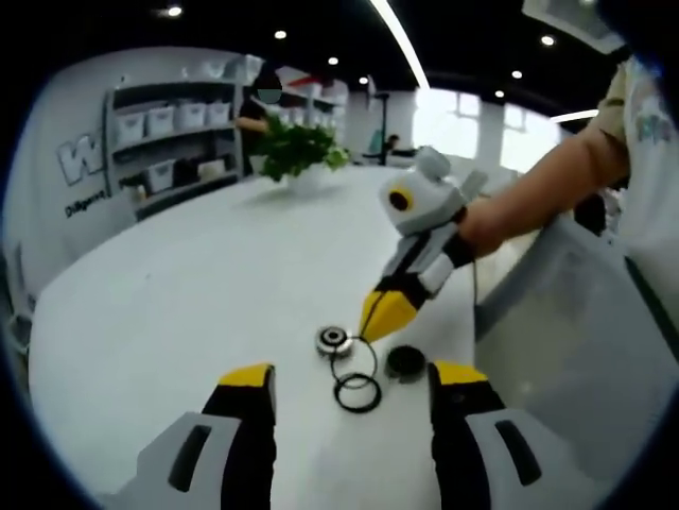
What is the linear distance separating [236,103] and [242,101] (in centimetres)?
7.9

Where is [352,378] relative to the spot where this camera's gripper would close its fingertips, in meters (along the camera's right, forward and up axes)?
(0.002, 0.096, -0.064)

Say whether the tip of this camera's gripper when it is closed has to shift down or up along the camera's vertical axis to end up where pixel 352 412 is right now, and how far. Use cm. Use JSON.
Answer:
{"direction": "down", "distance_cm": 8.4}

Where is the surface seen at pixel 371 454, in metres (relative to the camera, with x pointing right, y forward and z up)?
(0.021, 0.140, -0.166)

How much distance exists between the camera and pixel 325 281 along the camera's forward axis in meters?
0.36

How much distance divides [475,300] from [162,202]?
2.74 m

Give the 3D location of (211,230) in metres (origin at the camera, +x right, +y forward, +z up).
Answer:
(-0.380, 0.548, 0.086)

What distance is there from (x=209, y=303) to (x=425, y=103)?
5453 mm

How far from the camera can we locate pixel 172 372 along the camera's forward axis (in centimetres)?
18.4

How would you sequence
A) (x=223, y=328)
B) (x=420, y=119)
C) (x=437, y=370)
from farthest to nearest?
(x=420, y=119), (x=223, y=328), (x=437, y=370)

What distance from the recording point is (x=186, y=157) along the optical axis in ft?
6.33

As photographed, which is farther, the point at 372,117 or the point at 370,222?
the point at 372,117

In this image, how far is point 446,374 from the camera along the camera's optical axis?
0.09 m

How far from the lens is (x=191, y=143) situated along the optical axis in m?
1.92

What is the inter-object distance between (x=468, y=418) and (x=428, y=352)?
20.1 centimetres

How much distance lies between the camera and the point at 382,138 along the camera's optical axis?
187.6cm

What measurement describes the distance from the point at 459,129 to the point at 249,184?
4.78 m

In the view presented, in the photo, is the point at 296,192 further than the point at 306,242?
Yes

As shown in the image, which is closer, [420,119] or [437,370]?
[437,370]

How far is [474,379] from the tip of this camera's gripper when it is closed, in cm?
6.5

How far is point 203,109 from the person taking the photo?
1.46 m

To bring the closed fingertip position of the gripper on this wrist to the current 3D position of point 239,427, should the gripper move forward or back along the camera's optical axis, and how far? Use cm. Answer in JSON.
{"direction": "back", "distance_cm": 6.3}

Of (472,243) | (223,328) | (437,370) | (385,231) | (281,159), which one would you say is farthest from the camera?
(281,159)

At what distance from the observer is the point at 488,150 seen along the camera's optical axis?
3.81 m

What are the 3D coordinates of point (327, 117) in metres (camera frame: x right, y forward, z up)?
(-0.368, 3.558, 2.643)

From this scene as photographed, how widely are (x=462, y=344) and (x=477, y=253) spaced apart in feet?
0.38

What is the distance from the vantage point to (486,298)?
29.8 cm
